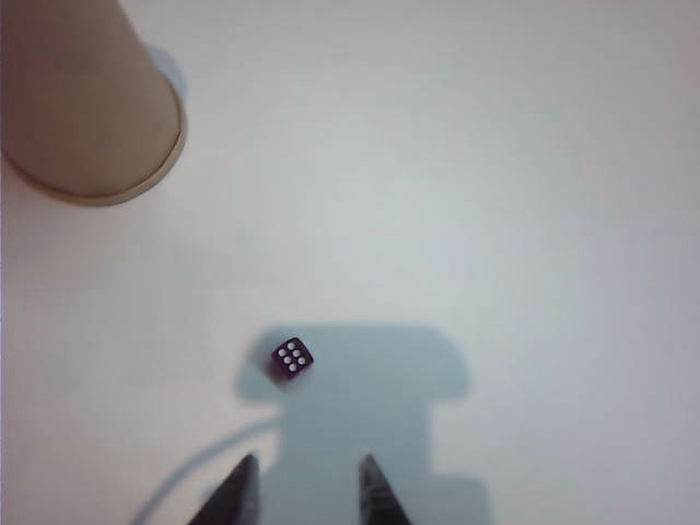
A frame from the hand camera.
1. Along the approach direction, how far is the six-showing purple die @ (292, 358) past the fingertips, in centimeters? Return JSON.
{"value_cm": 7.3}
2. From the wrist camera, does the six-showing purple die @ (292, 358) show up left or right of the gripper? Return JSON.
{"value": "left"}
